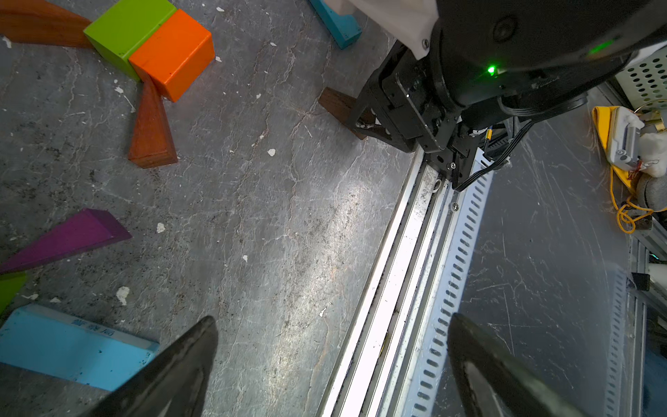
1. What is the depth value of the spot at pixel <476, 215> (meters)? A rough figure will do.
Around 0.32 m.
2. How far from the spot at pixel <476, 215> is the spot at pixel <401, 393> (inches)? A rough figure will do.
Around 9 in.
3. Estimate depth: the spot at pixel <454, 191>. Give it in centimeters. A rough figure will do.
Around 31 cm.
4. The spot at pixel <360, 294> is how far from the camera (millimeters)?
Around 247 mm.
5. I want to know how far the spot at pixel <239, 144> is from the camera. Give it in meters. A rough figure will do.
Around 0.22 m.
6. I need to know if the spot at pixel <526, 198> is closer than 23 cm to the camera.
Nope.
